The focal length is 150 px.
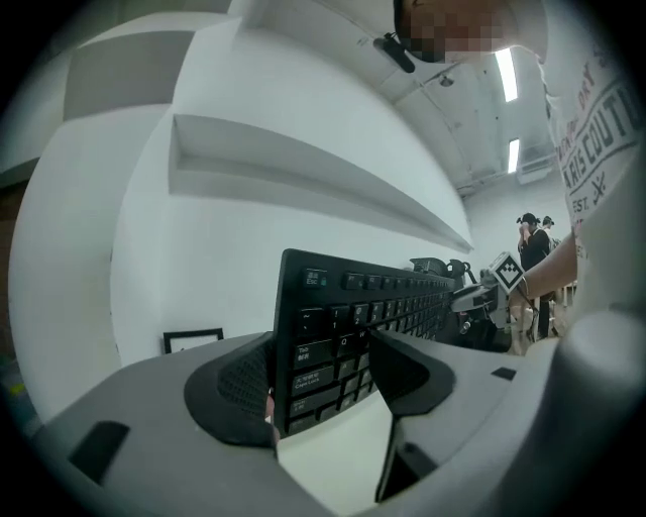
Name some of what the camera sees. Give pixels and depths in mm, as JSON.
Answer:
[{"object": "keyboard", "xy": [349, 323], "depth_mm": 86}]

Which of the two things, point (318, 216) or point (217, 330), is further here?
point (318, 216)

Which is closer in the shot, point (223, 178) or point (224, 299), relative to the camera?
point (224, 299)

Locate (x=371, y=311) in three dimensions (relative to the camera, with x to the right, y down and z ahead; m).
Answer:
(0.032, 0.037, 0.096)

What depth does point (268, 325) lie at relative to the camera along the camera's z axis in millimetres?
405

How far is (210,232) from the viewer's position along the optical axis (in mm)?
363

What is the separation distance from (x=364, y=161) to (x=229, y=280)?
0.642 metres

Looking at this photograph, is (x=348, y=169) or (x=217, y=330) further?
(x=348, y=169)

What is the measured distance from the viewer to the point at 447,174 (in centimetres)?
226.2

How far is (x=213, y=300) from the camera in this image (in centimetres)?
33.9

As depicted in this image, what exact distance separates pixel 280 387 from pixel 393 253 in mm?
879

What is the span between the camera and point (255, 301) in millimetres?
401

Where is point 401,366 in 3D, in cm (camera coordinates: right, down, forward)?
(3.6, 5.1, 5.8)

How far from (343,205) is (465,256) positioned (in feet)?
12.269

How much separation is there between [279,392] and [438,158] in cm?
343.4

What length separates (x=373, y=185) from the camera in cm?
65.1

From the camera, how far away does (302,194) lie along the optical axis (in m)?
0.556

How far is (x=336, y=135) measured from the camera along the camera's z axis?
47.2 cm
